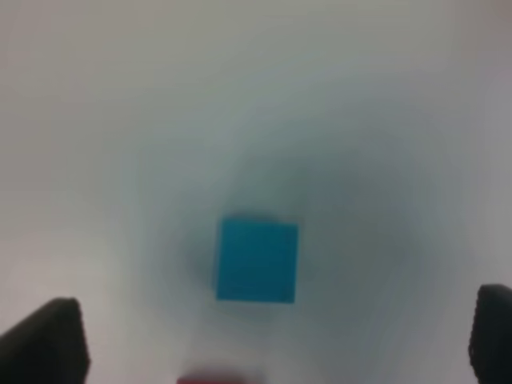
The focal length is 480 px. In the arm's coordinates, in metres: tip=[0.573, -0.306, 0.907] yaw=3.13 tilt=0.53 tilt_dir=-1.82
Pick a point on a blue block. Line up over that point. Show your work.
Blue block: at (257, 258)
Going straight down, the gripper lands at: (231, 288)
Offset right in the picture ≈ 0.013 m
Offset up in the picture ≈ 0.014 m
Picture right, in the arm's axes = (cos(yaw), sin(yaw)) = (cos(3.13), sin(3.13)) = (-1.000, 0.012)
Picture up, in the arm's axes = (-sin(yaw), cos(yaw)) = (-0.012, -1.000)
Move = offset right · picture right + offset up · picture up = 0.013 · (-1.000, 0.012) + 0.014 · (-0.012, -1.000) = (-0.013, -0.014) m
New position = tip + move = (0.573, -0.306) + (-0.013, -0.014) = (0.560, -0.320) m
Length of the move = √((-0.013)² + (-0.014)²) = 0.019 m
Lined up already (within 0.02 m)? 0.019 < 0.02, so yes
